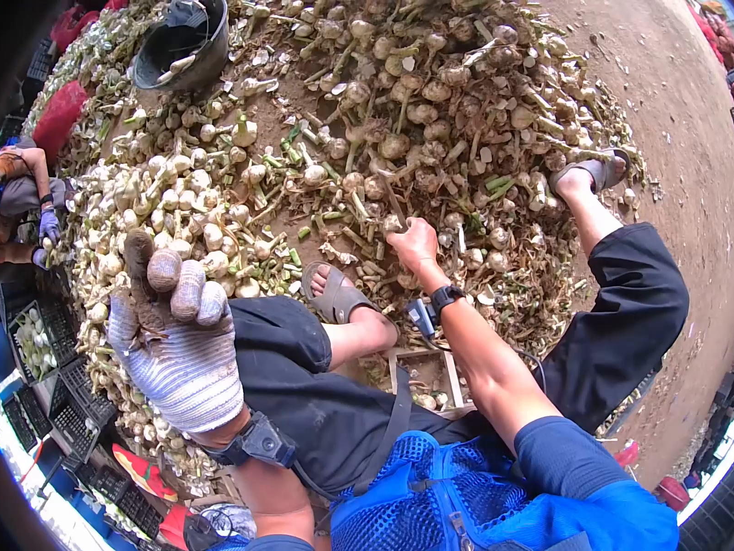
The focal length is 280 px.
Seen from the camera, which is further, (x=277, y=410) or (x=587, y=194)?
(x=587, y=194)

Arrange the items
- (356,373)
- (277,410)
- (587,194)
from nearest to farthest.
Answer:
(277,410)
(587,194)
(356,373)

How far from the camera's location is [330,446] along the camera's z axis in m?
0.29

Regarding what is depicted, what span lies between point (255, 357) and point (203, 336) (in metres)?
0.08

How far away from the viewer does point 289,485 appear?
0.26 meters

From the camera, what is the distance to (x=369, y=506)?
0.756 feet

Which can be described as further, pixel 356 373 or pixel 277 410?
pixel 356 373

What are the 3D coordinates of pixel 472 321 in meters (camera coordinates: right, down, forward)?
(0.152, 0.067, 0.383)

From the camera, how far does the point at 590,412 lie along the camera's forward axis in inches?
9.98

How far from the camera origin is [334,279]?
0.63 meters

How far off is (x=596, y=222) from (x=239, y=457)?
63.9 cm

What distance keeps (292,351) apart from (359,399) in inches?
4.60

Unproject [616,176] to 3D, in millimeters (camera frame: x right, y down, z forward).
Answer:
(642, -265, 480)

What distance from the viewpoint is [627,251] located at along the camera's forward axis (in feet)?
0.97

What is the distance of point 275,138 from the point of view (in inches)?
24.17

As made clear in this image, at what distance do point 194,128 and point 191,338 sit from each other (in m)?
0.67

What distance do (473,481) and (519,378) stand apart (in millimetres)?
138

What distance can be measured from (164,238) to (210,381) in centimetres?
51.1

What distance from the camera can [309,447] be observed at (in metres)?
0.27

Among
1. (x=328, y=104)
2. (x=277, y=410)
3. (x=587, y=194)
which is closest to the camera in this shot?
(x=277, y=410)

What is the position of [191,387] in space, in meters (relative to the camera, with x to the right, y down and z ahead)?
(-0.126, 0.078, 0.159)

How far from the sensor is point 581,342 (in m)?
0.30
